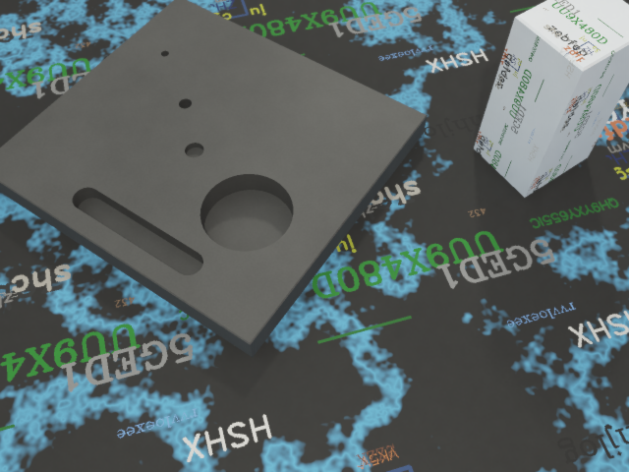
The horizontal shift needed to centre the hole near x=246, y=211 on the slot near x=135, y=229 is 0.047 m.
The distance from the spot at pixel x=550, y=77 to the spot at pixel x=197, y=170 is 0.153 m.
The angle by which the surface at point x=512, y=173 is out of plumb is 0 deg.
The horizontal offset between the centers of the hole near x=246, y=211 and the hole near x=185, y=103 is 0.070 m.
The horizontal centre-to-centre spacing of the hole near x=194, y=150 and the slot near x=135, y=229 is 0.048 m.
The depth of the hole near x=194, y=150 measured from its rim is 0.003 m.
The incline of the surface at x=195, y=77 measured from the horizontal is 0 deg.
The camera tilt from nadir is 32 deg.
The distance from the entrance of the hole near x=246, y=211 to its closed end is 0.012 m.
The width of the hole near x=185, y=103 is 0.006 m.
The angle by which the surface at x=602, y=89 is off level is 90 deg.
